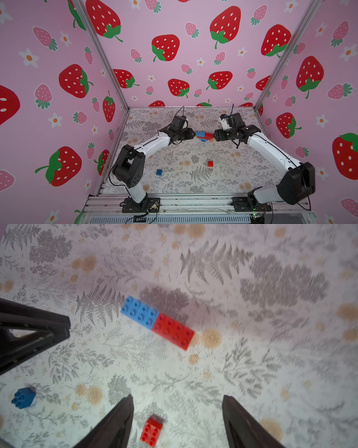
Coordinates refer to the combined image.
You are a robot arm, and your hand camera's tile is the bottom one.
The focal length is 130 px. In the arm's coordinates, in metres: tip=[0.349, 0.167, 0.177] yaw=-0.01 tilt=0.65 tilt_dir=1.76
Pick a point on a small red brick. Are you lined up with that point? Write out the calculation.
Small red brick: pixel (152, 434)
Spot straight below the gripper: (191, 376)
Offset right in the image ≈ -0.071 m
Offset up in the image ≈ -0.097 m
Image right, in the arm's axes = (cos(yaw), sin(yaw)) = (cos(-0.01), sin(-0.01)) = (1.000, -0.010)
Image up, in the arm's axes = (-sin(yaw), cos(yaw)) = (0.010, 1.000)
Move = offset right · image right + offset up · image up = -0.071 · (1.000, -0.010) + (-0.097) · (0.010, 1.000) = (-0.072, -0.096) m
Goal = tip + move = (0.349, 0.167) + (-0.072, -0.096) = (0.277, 0.071) m
Length of the move = √((-0.072)² + (-0.096)²) = 0.120 m
Lined up (within 0.02 m)? 0.120 ≥ 0.02, so no
